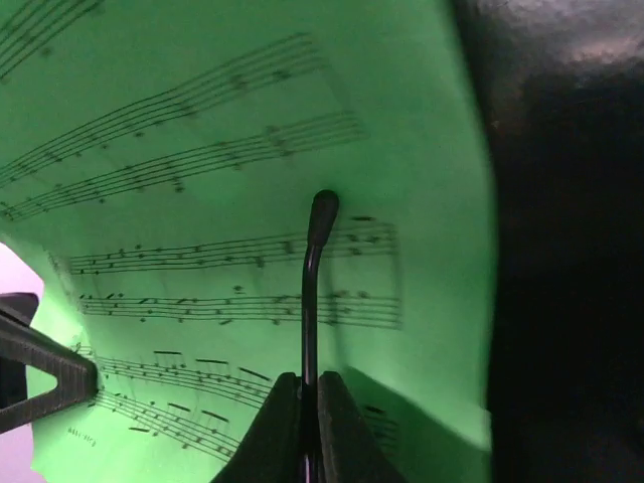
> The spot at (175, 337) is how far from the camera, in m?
It's roughly 0.142 metres from the lens.
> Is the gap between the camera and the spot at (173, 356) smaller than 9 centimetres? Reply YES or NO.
NO.
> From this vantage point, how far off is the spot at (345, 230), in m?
0.094 metres.
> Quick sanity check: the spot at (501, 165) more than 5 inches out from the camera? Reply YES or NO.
NO.
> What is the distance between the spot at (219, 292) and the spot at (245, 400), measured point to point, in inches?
About 1.3 inches, straight-line.
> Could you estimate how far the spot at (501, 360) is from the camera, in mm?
The camera is 85 millimetres from the spot at (501, 360).
